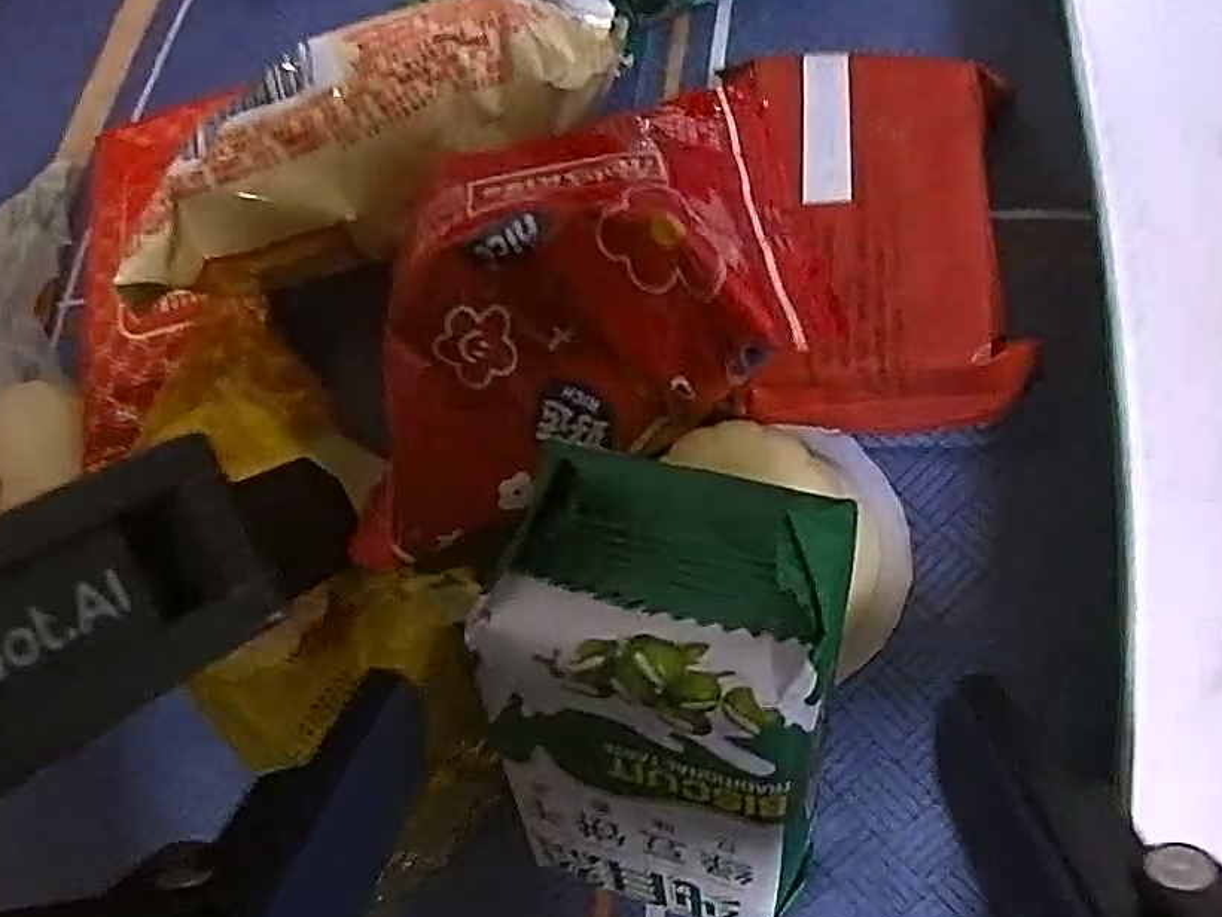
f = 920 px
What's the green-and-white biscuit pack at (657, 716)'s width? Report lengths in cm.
4.2

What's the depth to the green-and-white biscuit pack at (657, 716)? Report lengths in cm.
10.0

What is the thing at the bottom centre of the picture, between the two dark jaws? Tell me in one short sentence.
It's a green and white pack of biscuits.

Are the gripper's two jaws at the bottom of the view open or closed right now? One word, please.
Open

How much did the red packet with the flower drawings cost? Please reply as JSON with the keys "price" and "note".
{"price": null, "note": "The photo doesn't show what the packet cost, so I can't tell."}

